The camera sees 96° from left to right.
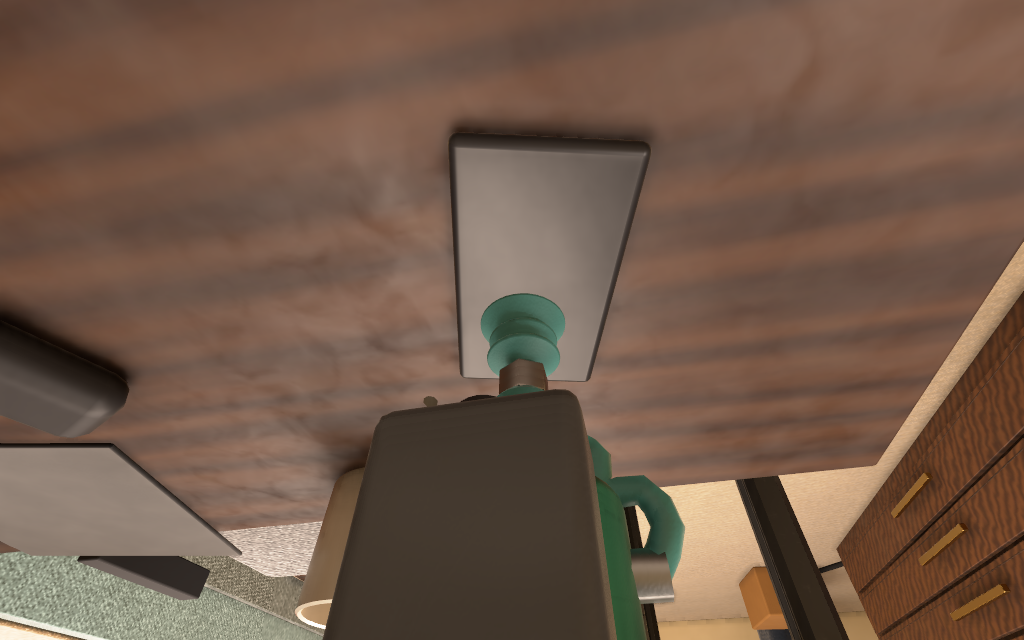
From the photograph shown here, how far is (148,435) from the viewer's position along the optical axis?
0.317 m

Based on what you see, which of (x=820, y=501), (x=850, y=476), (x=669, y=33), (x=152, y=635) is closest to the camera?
(x=669, y=33)

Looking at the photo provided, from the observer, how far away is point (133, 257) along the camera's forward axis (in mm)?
209

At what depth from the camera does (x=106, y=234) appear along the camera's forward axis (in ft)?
0.658

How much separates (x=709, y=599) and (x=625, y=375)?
3861mm

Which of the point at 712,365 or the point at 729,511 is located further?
the point at 729,511

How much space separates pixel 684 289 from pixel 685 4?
0.120 metres

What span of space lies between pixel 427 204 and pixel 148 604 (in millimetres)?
2229

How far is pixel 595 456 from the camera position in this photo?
98 mm

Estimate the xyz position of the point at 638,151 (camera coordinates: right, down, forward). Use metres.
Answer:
(0.046, -0.061, 0.166)

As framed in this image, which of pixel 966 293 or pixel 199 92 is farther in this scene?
pixel 966 293

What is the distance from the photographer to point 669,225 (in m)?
0.197

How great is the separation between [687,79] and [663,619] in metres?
4.494

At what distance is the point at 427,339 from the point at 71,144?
0.161 metres

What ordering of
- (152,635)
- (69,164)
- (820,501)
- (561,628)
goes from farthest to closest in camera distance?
(820,501), (152,635), (69,164), (561,628)

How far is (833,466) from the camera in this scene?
34.6 cm

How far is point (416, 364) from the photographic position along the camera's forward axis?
263 mm

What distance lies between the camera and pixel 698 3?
14.1 centimetres

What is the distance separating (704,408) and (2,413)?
0.401m

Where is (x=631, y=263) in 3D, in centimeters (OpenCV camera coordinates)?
(5.5, -2.6, 21.1)

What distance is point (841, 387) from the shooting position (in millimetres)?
277

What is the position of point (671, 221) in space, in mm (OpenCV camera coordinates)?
(68, -42, 195)
